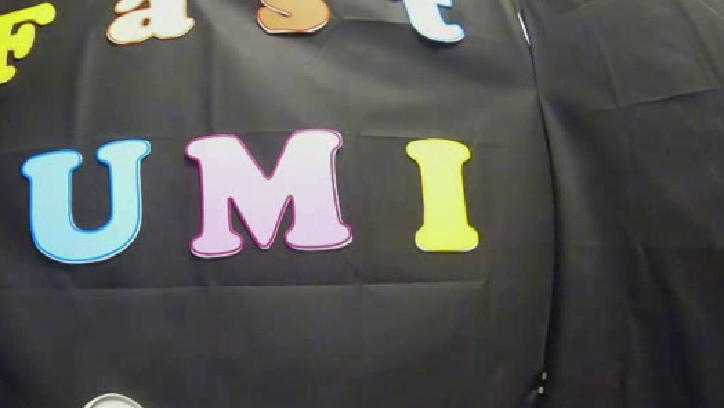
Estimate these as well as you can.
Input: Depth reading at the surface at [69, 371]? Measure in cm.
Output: 79.4cm
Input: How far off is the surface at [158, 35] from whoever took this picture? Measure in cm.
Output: 95.8cm
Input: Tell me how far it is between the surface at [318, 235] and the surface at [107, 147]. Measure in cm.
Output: 53.9cm
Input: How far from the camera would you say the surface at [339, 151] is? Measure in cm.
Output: 102.9cm
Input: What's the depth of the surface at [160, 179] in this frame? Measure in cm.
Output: 92.0cm
